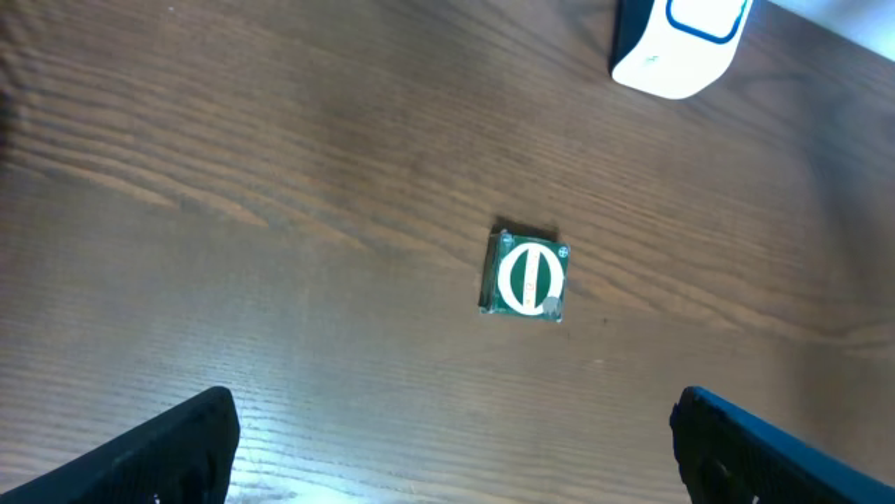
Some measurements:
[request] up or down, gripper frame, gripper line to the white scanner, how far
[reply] 71 mm up.
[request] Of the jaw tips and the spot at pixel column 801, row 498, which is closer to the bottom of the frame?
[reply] The spot at pixel column 801, row 498 is closer to the bottom edge than the jaw tips.
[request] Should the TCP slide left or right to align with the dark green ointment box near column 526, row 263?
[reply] Right, as far as I can tell.
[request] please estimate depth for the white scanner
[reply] Approximately 361 mm.
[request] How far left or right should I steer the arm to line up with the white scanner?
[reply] About 180 mm to the right.
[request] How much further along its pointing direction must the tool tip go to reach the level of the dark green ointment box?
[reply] Roughly 249 mm ahead of the tips.
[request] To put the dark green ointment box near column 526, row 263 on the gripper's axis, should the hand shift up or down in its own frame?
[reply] The gripper should go down.
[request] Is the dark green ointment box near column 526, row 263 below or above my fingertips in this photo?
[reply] In the photo, the dark green ointment box near column 526, row 263 is above the fingertips.
